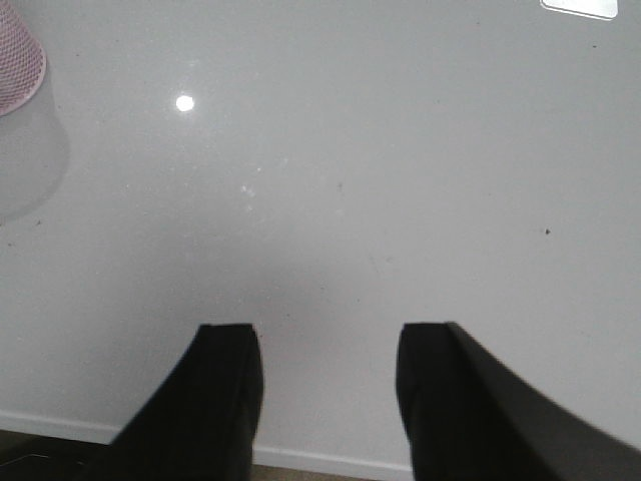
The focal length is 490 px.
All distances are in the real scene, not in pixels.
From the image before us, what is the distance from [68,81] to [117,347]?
0.195 meters

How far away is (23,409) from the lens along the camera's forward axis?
0.290 metres

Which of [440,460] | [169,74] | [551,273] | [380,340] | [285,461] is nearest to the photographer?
[440,460]

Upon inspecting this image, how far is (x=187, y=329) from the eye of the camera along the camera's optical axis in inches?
12.27

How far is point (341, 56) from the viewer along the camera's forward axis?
0.386 metres

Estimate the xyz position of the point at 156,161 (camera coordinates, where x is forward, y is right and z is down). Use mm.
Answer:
(345, -112, -47)

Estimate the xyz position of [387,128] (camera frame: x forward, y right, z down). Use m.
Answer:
(0.369, 0.052, -0.075)

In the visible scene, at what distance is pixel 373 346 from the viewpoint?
318mm

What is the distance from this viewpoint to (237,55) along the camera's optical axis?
378 millimetres

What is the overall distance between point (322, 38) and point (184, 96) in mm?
117

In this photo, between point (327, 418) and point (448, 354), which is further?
point (327, 418)

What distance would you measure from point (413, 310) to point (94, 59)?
292mm

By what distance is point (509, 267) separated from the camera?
0.343 m

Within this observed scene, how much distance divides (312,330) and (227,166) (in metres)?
0.128

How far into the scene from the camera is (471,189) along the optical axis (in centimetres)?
35.9

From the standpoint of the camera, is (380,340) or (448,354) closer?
(448,354)

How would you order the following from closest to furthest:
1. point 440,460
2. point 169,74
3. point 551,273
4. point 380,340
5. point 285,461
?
point 440,460, point 285,461, point 380,340, point 551,273, point 169,74

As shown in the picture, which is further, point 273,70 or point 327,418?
point 273,70

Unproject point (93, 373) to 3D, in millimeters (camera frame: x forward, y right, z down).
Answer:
(300, -135, 87)

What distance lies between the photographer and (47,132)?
1.132ft

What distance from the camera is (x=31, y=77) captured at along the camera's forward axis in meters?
0.343

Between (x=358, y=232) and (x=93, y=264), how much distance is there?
0.175m

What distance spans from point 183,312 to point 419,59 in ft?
0.856
